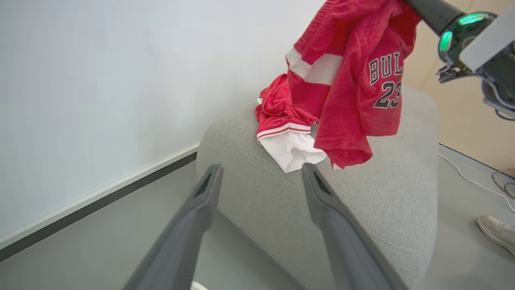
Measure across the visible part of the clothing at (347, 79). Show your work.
Physical size ~ 13.7 cm
Opposite edges: (288, 67), (401, 90)
Apparent size = sqrt((401 - 288)**2 + (90 - 67)**2) = 115 px
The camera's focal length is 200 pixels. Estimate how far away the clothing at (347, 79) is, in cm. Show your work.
Distance = focal length * physical size / apparent size = 200 * 13.7 / 115 = 23.8 cm
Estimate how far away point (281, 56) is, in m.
0.953
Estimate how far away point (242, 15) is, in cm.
66.6
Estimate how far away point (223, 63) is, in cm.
70.8
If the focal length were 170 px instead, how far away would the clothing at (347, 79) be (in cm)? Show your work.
Distance = focal length * physical size / apparent size = 170 * 13.7 / 115 = 20.3 cm
